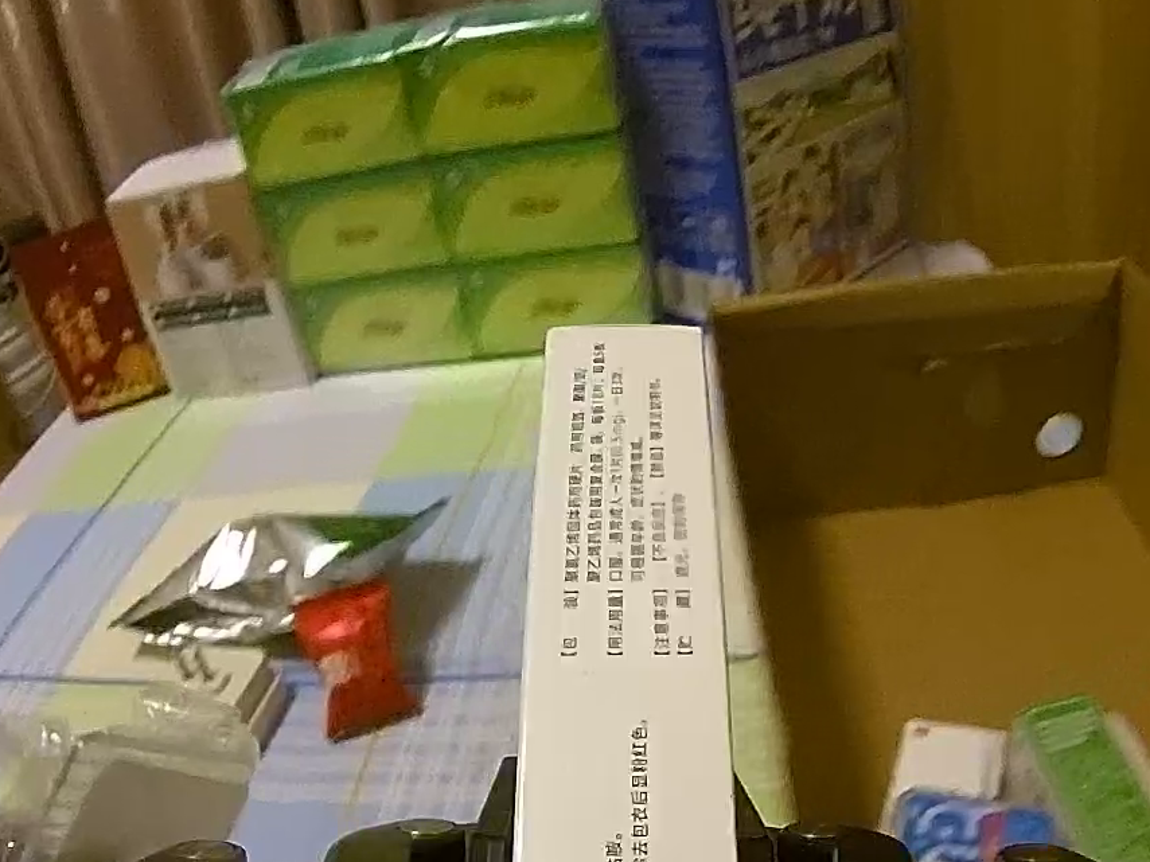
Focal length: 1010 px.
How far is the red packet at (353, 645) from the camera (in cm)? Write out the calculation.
Actual size ≈ 6.7 cm
Opposite edges: (337, 592), (378, 728)
Size in the image = √((378 - 337)² + (728 - 592)²) = 142 px
Distance = focal length × actual size / size in the image = 1010 × 6.7 / 142 = 47.7 cm
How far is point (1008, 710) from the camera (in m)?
0.407
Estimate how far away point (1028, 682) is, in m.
0.417
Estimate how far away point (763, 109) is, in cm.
61.0
